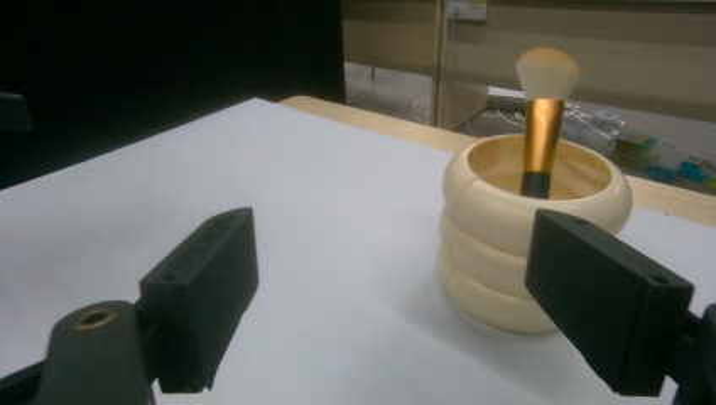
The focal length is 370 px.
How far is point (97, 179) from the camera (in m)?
0.431
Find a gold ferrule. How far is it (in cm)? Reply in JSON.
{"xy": [546, 110], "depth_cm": 22.3}
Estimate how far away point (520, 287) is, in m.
0.203
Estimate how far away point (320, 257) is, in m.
0.302
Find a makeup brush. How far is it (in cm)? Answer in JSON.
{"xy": [547, 71], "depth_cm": 22.0}
